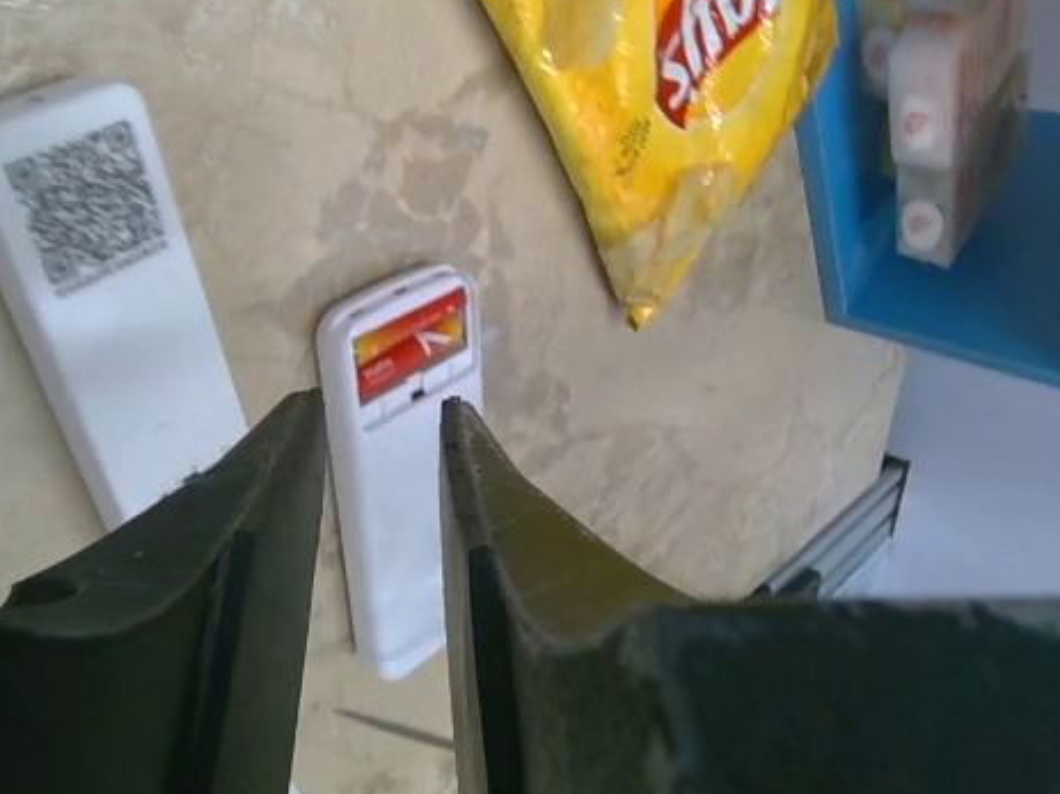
Input: how far between the QR label seen at (85, 195) and the orange battery seen at (431, 344)
(A) 198 mm (B) 122 mm
Output: B
Input: Jaw opening for the QR label?
(A) 5 mm (B) 12 mm (C) 3 mm (D) 25 mm
Output: D
